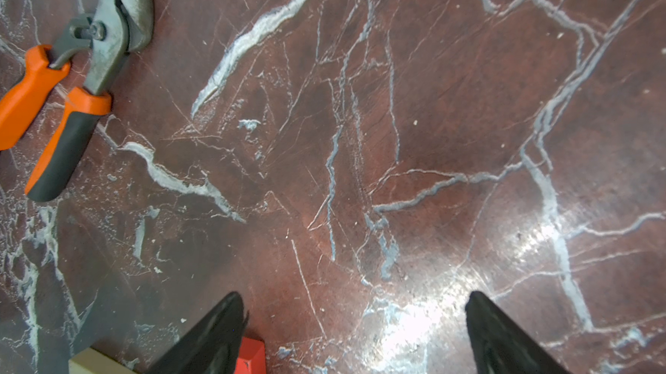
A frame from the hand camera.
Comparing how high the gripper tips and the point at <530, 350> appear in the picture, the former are higher.
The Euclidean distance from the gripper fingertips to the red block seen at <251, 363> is 12.0 centimetres.
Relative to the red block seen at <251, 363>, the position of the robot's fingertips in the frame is higher.
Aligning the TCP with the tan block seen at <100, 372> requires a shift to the left.
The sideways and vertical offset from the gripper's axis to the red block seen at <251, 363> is 6.6 centimetres left and 9.5 centimetres down.
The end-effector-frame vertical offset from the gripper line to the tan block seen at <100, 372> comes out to 15.5 centimetres down.
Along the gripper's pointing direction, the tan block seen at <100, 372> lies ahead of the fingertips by 5.1 centimetres.
